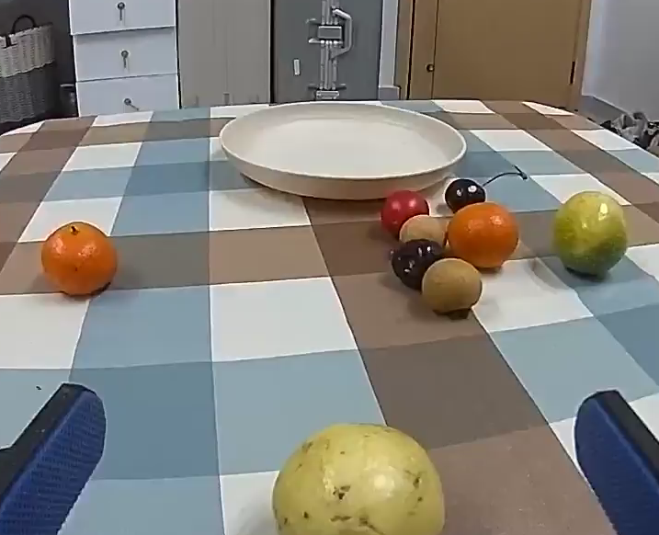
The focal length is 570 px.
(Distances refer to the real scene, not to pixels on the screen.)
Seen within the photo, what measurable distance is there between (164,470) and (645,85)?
3.04m

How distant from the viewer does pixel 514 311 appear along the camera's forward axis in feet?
1.10

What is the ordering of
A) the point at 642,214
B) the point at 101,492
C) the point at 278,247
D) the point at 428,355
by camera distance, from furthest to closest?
the point at 642,214, the point at 278,247, the point at 428,355, the point at 101,492

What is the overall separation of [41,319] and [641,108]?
3.04 meters

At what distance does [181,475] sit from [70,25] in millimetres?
2112

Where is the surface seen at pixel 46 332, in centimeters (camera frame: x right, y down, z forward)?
(-16.6, 4.0, 30.2)

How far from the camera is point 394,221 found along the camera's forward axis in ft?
1.35

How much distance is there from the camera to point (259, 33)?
199.3cm

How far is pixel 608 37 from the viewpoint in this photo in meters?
2.75

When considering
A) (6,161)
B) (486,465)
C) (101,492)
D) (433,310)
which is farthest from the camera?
(6,161)

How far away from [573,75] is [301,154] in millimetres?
2941

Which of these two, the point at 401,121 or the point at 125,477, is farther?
the point at 401,121

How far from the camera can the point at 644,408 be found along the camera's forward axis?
256 millimetres

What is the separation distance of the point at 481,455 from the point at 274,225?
0.824 feet

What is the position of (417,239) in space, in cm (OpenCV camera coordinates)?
(5.9, -1.9, 37.9)

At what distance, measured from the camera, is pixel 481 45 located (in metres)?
2.73

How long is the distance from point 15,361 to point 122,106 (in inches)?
79.14

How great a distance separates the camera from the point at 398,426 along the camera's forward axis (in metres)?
0.25

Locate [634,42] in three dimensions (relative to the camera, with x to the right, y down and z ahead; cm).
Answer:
(164.0, -118.1, 254.1)

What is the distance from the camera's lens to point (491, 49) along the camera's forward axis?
2.75 m

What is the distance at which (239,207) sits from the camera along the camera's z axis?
0.46 meters

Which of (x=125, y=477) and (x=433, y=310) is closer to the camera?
(x=125, y=477)
